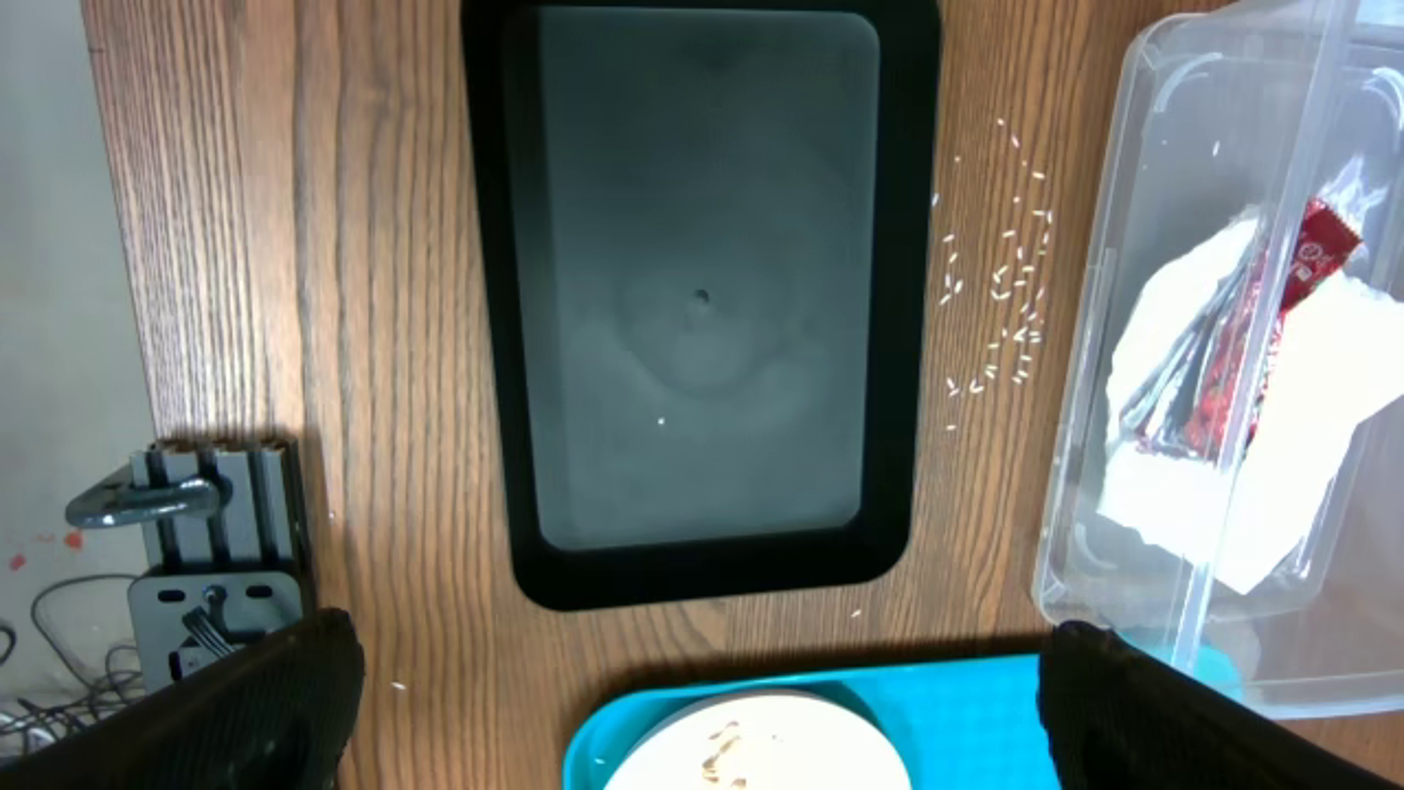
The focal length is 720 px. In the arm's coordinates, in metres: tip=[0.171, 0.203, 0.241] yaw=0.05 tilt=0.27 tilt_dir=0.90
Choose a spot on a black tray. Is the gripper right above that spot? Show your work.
Black tray: at (705, 132)
Where the gripper would land: (608, 337)
Gap right in the picture ≈ 0.045 m
Gap up in the picture ≈ 0.091 m
Picture right, in the arm's axes = (cos(yaw), sin(yaw)) = (cos(0.05), sin(0.05)) = (0.999, 0.050)
Picture up, in the arm's axes = (-sin(yaw), cos(yaw)) = (-0.050, 0.999)
Move = gap right × picture right + gap up × picture up = 0.045 × (0.999, 0.050) + 0.091 × (-0.050, 0.999) = (0.040, 0.093) m
Target = tip + move = (0.171, 0.203) + (0.040, 0.093) = (0.211, 0.296) m
Distance to move = √(0.040² + 0.093²) = 0.101 m
Lined up (within 0.02 m)? 0.101 ≥ 0.02, so no
